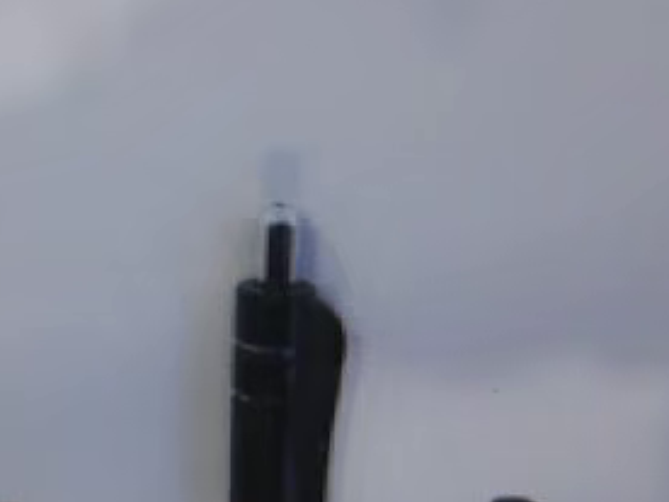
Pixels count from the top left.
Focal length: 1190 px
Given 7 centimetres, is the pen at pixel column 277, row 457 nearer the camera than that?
no
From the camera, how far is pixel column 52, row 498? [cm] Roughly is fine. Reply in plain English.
The depth is 17 centimetres.
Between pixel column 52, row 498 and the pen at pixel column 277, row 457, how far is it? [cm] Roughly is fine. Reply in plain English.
Around 4 centimetres, point to point.
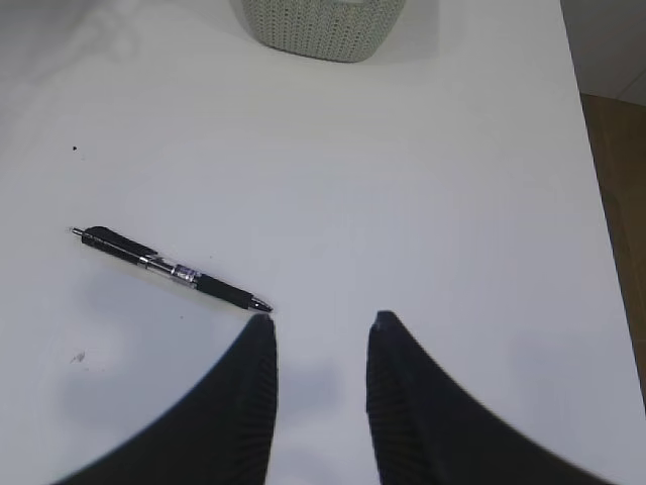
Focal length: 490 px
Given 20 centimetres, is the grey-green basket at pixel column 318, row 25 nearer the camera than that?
no
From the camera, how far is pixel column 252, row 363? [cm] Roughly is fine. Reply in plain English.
The depth is 9 centimetres.
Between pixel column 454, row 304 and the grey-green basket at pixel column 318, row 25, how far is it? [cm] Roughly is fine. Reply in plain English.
Around 25 centimetres, point to point.
